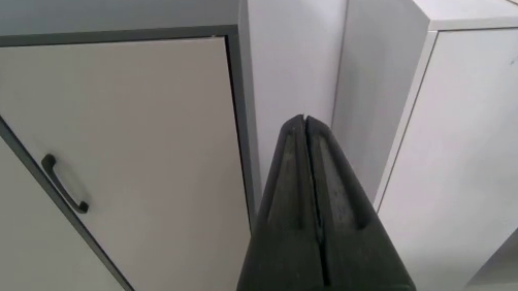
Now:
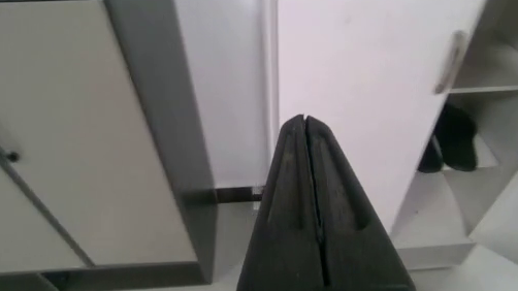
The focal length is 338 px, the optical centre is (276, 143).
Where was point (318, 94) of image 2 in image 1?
[450, 141]
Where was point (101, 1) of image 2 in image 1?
[224, 39]
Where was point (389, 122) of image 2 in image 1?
out of view
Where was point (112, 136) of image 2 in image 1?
[200, 185]
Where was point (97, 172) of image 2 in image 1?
[173, 221]
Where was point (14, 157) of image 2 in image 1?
[85, 208]
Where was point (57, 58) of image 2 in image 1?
[156, 104]
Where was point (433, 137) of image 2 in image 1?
out of view
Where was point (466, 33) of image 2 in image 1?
out of view
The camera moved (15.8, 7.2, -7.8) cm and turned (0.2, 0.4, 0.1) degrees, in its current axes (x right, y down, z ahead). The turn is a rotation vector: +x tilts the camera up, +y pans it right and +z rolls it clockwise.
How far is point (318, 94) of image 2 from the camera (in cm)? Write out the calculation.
Match in image 1: (450, 141)
Lens distortion: small
With the camera's turn undone = (450, 141) rotated by (-0.2, -0.4, -0.1) degrees = (447, 142)
Disparity in x = 447 - 318 = 129 px
Pixels from centre = 447 - 276 = 171 px
Depth = (focal length * move right - pixels from centre * move ahead) / disparity = (338 * 15.8 - 171 * (-7.8)) / 129 = (5340.4 - (-1333.8)) / 129 = 6674.2 / 129 = 51.7 cm
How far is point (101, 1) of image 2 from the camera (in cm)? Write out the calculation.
Match in image 1: (224, 39)
Lens distortion: small
With the camera's turn undone = (224, 39) rotated by (-0.2, -0.4, -0.1) degrees = (221, 40)
Disparity in x = 221 - 101 = 120 px
Pixels from centre = 221 - 276 = -55 px
Depth = (focal length * move right - pixels from centre * move ahead) / disparity = (338 * 15.8 - (-55) * (-7.8)) / 120 = (5340.4 - 429) / 120 = 4911.4 / 120 = 40.9 cm
